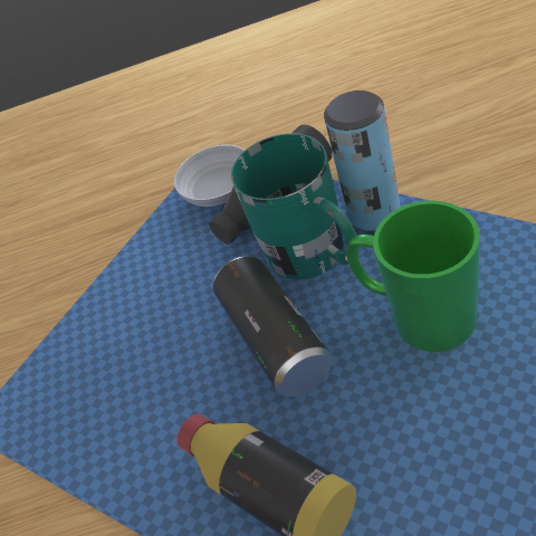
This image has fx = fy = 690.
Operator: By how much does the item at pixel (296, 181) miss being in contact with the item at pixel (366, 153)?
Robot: 1 centimetre
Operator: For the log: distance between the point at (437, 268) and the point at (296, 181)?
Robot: 17 centimetres
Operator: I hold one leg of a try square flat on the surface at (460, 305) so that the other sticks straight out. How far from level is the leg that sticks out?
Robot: 3 degrees
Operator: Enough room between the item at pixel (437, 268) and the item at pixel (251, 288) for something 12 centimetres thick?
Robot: No
